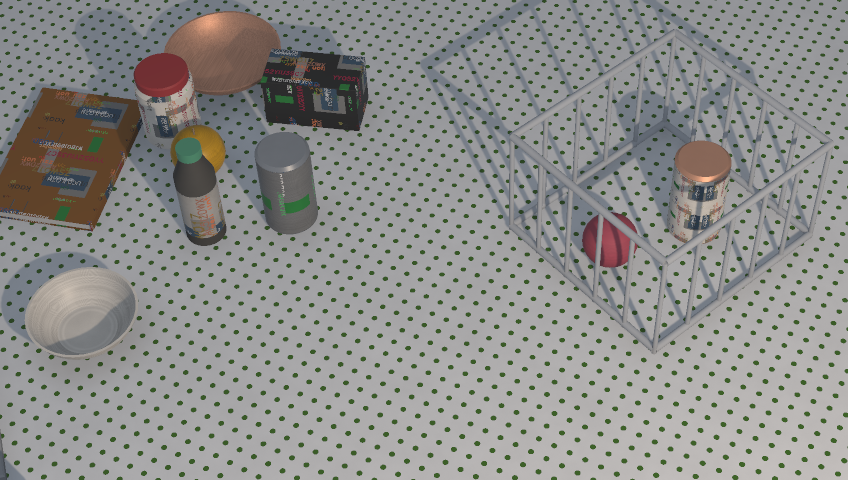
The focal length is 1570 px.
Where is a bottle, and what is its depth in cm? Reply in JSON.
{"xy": [198, 194], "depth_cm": 187.1}
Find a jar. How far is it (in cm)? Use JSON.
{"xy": [165, 97], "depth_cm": 197.7}
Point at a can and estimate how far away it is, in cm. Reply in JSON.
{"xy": [698, 189], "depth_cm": 183.5}
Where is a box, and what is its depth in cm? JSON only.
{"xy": [315, 89], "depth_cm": 201.2}
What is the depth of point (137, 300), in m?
1.842
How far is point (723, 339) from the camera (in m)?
1.824
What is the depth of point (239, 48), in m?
2.163
